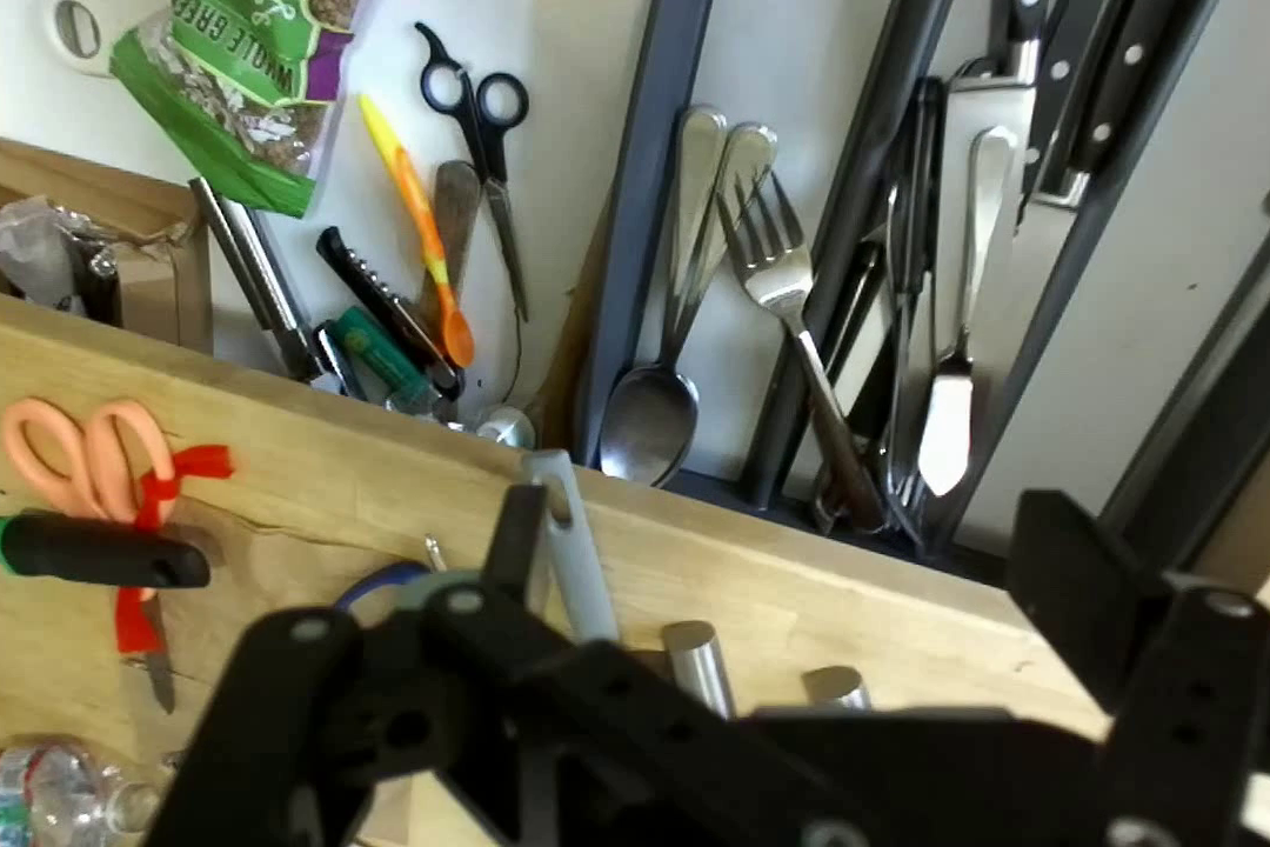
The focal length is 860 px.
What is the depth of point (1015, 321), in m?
0.445
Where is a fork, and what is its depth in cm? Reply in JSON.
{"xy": [773, 262], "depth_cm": 47.0}
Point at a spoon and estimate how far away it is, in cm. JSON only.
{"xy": [652, 401], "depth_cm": 51.3}
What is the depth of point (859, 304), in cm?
46.3
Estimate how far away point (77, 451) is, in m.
0.388
